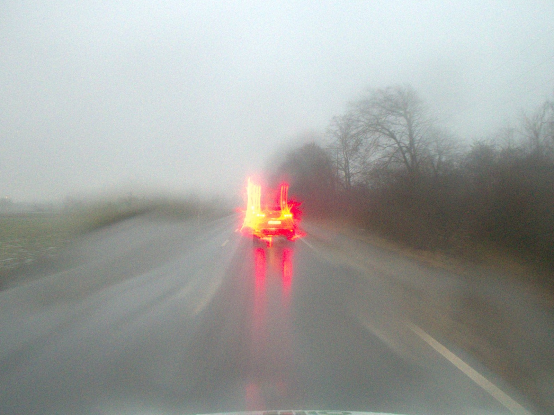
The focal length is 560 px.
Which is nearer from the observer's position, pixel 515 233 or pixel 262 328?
pixel 262 328

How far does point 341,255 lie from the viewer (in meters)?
18.6

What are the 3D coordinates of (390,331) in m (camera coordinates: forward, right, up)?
(6.92, 1.41, -1.47)

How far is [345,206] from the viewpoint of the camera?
4798cm

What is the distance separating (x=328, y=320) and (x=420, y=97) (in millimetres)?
33874

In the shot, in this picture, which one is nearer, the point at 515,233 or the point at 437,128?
the point at 515,233

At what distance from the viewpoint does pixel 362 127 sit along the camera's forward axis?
41671mm

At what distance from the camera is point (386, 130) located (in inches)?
1634

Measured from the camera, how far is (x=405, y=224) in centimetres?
2682

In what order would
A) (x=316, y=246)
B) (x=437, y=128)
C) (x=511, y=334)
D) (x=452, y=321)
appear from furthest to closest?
(x=437, y=128) → (x=316, y=246) → (x=452, y=321) → (x=511, y=334)

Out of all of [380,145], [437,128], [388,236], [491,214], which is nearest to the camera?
[491,214]

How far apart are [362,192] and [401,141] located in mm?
6205

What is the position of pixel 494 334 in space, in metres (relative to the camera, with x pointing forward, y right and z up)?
(7.48, 2.92, -1.62)

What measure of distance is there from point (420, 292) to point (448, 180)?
12362mm

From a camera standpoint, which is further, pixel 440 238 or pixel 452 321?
pixel 440 238

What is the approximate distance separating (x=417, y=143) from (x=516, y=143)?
2400 centimetres

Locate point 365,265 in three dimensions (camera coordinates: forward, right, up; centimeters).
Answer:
(1540, 245, -153)

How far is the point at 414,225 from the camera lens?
988 inches

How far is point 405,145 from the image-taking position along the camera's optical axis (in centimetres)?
4005

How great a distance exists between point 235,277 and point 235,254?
1001 centimetres

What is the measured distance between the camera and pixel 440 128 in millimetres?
36908

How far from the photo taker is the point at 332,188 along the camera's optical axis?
189 feet

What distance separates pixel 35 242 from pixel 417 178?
93.9ft
